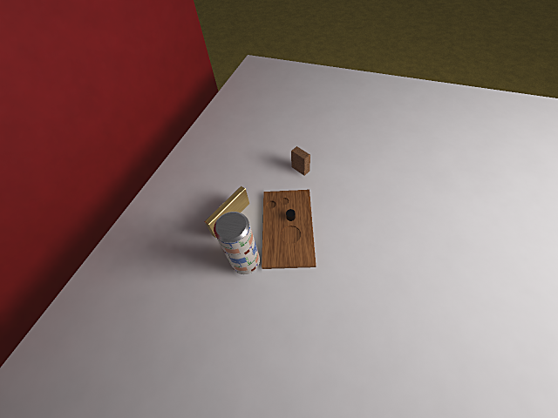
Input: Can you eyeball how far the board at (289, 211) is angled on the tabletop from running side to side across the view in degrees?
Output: About 90°
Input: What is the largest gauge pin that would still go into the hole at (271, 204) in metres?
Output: About 0.02 meters
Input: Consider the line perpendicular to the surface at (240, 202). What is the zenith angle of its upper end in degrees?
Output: About 90°
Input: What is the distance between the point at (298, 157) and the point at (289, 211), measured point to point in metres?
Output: About 0.12 meters
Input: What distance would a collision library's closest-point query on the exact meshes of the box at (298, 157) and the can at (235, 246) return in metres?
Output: About 0.21 meters
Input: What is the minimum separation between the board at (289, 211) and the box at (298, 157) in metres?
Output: About 0.04 meters
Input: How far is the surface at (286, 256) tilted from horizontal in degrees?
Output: About 0°
